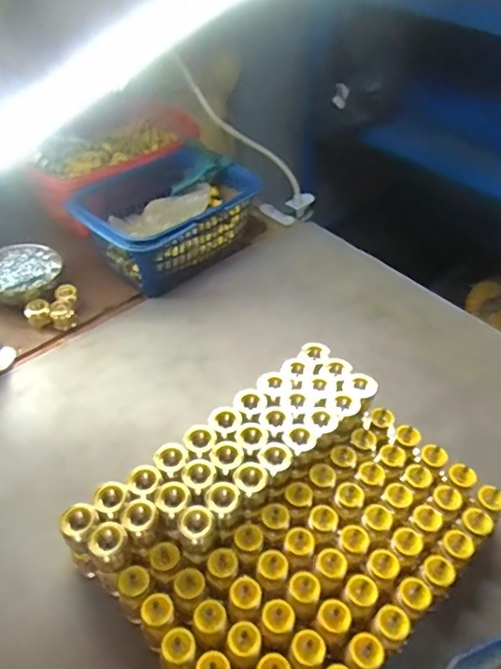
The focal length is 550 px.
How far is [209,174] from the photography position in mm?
821

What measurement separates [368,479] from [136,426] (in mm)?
256

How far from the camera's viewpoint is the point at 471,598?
478mm

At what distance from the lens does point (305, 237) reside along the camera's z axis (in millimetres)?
876

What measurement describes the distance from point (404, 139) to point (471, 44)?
23.4cm

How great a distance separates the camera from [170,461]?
0.496 m

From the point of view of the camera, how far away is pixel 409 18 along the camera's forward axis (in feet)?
3.689

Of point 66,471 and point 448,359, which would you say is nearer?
point 66,471

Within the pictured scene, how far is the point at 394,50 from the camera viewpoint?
1175mm

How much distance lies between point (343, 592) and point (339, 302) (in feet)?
1.344

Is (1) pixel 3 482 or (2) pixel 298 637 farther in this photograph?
(1) pixel 3 482

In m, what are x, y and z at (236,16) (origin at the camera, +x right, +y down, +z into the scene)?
(-0.029, -0.632, 1.110)

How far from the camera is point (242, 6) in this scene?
3.643 feet

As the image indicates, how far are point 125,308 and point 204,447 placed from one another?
0.303m

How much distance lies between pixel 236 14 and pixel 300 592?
1083 millimetres

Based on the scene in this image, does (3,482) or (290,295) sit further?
(290,295)

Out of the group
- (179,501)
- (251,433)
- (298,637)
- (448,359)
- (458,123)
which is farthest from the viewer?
(458,123)

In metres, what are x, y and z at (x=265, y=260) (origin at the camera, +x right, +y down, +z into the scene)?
(0.023, -0.112, 0.836)

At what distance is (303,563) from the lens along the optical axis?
18.67 inches

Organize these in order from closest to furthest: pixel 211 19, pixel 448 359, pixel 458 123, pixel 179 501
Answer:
1. pixel 179 501
2. pixel 448 359
3. pixel 211 19
4. pixel 458 123

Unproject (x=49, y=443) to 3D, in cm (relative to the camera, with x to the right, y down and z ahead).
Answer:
(-22.0, 12.0, 59.1)

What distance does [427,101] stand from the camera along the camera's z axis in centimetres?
124.2

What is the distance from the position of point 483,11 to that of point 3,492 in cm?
119.2
